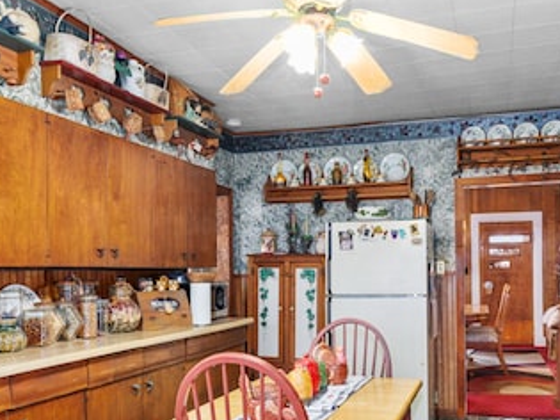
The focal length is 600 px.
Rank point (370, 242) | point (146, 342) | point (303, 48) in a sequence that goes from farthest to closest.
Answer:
point (370, 242) > point (146, 342) > point (303, 48)

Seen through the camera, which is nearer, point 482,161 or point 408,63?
point 408,63

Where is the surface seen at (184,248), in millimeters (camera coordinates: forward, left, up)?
(4468, 696, -289)

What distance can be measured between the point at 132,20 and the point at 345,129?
266 cm

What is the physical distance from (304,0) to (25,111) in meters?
1.53

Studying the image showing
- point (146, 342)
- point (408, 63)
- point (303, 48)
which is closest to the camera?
point (303, 48)

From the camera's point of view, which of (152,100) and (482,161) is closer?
(152,100)

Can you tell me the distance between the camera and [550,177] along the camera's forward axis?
5.06 meters

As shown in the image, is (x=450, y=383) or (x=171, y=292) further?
(x=450, y=383)

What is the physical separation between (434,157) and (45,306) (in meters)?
3.56

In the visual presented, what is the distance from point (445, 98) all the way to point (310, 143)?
146 cm

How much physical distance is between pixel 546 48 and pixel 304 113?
2048 millimetres

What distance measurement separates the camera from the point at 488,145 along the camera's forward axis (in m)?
5.12

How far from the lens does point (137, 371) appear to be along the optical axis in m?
3.34

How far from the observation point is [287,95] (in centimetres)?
469

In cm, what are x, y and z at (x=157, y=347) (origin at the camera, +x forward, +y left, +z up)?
(355, 72, -82)

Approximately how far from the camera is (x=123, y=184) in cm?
378

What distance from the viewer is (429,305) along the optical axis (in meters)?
4.87

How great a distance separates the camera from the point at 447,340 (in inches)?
206

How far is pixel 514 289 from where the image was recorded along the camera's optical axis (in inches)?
373

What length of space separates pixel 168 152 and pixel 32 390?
2269 mm

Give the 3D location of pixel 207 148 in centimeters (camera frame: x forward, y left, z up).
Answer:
(492, 57, 47)

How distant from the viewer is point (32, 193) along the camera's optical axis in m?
3.03
